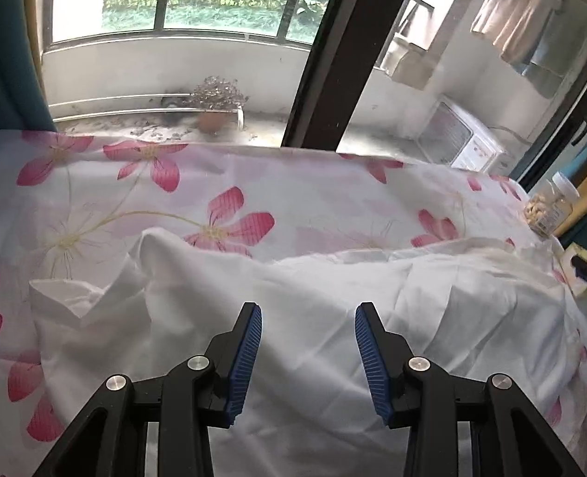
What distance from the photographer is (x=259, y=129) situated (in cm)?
156.3

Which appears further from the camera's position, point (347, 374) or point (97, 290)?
point (97, 290)

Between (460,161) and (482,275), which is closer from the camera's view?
(482,275)

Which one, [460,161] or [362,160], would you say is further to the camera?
[460,161]

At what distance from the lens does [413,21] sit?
148.3cm

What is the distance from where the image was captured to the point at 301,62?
1491 millimetres

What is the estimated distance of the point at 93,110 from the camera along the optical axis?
4.178ft

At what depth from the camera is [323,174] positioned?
1.010 ft

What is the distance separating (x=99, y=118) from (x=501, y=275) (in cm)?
187.7

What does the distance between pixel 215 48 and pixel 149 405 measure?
1.69 metres

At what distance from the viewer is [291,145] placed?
1.485ft

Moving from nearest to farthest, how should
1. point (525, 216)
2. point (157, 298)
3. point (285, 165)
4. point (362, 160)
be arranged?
point (157, 298)
point (285, 165)
point (362, 160)
point (525, 216)

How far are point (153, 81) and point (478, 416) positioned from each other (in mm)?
1801

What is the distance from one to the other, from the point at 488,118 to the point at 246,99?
1.77 metres

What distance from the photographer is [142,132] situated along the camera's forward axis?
52.29 inches

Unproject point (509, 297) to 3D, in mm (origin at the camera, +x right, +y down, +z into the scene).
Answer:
(185, 51, 191)

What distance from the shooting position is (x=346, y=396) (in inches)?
4.59

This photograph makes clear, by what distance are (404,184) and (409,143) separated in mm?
2059

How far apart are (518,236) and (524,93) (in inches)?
73.19

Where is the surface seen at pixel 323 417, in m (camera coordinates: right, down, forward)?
(0.013, 0.084, 0.115)

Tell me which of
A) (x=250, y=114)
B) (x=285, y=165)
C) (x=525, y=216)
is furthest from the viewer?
(x=250, y=114)

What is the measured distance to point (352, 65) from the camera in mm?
327

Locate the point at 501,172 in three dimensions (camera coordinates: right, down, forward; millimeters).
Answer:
(1400, -443, 1524)
